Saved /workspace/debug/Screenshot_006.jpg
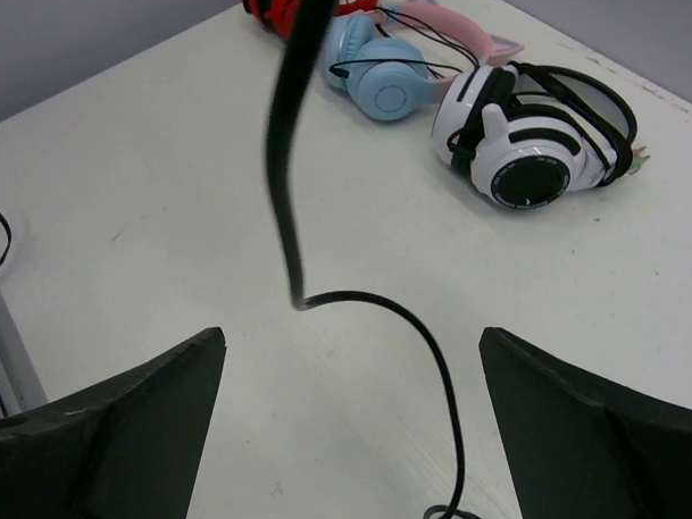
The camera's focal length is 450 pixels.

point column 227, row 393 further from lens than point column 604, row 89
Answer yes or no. No
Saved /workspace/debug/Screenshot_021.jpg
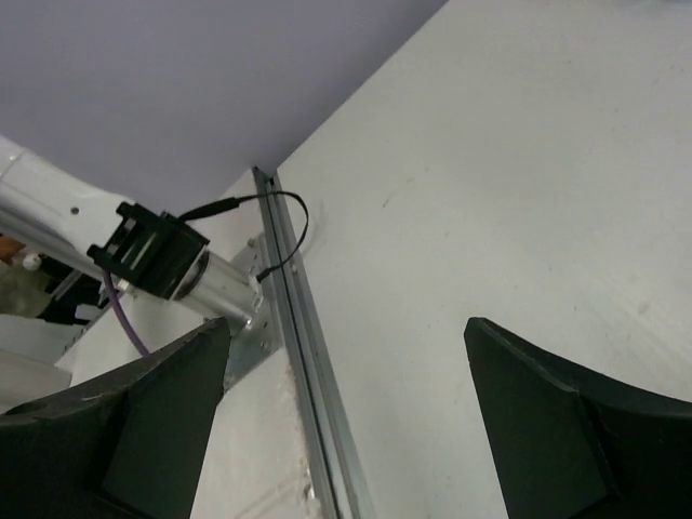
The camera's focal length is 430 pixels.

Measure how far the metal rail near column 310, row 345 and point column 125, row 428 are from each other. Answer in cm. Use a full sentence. The Euclidean distance from the metal rail near column 310, row 345 to point column 125, row 428 measures 32.3 centimetres.
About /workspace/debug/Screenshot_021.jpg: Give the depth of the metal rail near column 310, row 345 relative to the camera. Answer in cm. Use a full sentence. Along the camera's viewing axis, the metal rail near column 310, row 345 is 40.1 centimetres out.
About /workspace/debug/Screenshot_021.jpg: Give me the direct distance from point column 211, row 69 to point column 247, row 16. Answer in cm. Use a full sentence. A straight line from point column 211, row 69 to point column 247, row 16 would be 8.8 centimetres long.
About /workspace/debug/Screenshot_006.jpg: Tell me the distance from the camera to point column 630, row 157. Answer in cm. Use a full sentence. Relative to the camera, point column 630, row 157 sits at a depth of 40.4 centimetres.
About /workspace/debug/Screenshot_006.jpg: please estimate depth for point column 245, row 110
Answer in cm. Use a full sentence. The range from the camera to point column 245, row 110 is 53.3 centimetres.
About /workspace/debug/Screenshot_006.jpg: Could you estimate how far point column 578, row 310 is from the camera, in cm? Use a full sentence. The camera sees point column 578, row 310 at a depth of 37.9 centimetres.
